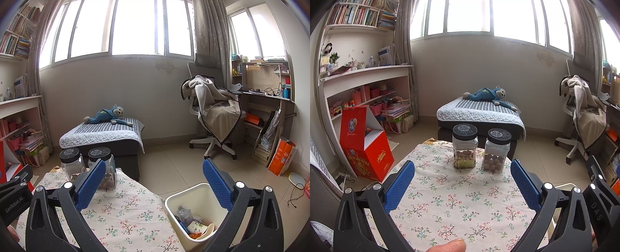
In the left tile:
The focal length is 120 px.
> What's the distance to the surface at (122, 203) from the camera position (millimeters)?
Close to 356 millimeters.
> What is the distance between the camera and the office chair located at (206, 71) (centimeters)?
Somewhere near 122.2 centimeters.
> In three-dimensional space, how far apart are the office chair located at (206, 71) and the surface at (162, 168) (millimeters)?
Looks like 1180 millimeters.
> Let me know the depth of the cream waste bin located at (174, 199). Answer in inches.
It's 15.4 inches away.
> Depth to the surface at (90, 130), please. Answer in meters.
I'd estimate 0.744 meters.
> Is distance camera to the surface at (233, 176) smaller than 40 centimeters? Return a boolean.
false
